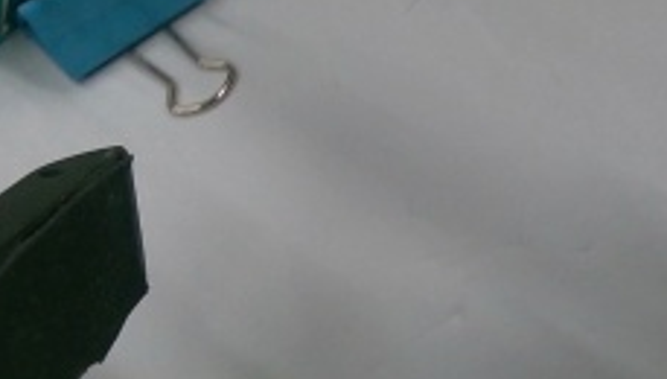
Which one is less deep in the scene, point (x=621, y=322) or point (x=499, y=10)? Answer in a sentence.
The nearer one is point (x=621, y=322).
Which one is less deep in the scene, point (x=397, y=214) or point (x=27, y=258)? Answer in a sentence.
The nearer one is point (x=27, y=258).
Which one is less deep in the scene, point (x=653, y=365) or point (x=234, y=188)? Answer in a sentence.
The nearer one is point (x=653, y=365).
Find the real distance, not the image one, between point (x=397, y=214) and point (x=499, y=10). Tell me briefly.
6.5 centimeters
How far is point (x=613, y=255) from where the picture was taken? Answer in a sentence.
The depth is 12.4 centimeters.
